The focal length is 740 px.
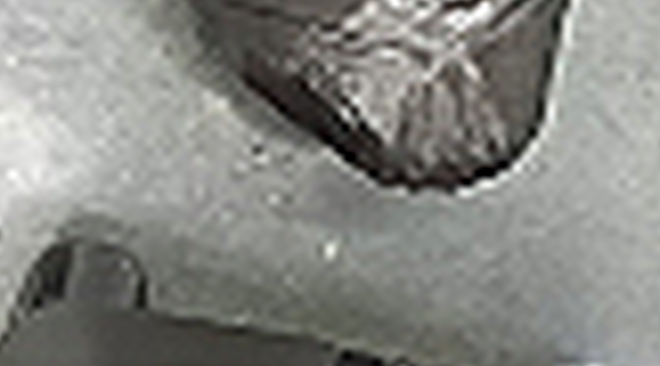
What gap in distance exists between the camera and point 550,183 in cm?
82.5

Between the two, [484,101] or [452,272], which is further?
[452,272]

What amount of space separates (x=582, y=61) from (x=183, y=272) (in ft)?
1.59

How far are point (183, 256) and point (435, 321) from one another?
28.4 centimetres

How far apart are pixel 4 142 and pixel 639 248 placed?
0.72 meters

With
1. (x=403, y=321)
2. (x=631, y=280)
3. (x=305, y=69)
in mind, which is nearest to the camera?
(x=305, y=69)

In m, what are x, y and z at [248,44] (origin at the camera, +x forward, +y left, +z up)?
(0.508, 0.054, 0.094)

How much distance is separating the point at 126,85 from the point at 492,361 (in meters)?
0.50

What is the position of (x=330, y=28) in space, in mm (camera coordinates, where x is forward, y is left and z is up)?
(480, -1, 101)

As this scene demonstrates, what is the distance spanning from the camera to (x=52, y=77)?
2.065 ft

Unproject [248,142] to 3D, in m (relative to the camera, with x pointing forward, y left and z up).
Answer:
(0.687, 0.073, 0.038)

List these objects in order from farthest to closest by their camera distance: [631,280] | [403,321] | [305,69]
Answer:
1. [631,280]
2. [403,321]
3. [305,69]

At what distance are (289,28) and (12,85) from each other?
26.6 cm

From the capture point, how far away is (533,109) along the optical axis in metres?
0.52

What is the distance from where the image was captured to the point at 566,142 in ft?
2.70

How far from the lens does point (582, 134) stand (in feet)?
2.72

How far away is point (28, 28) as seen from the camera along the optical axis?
0.62 m

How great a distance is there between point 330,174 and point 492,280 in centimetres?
24.0

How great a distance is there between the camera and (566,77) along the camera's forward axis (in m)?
0.80

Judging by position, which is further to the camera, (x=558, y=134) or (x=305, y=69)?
(x=558, y=134)

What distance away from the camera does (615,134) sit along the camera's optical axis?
85.0cm

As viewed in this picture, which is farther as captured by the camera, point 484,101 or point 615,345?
point 615,345

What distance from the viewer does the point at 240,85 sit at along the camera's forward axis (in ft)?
2.21
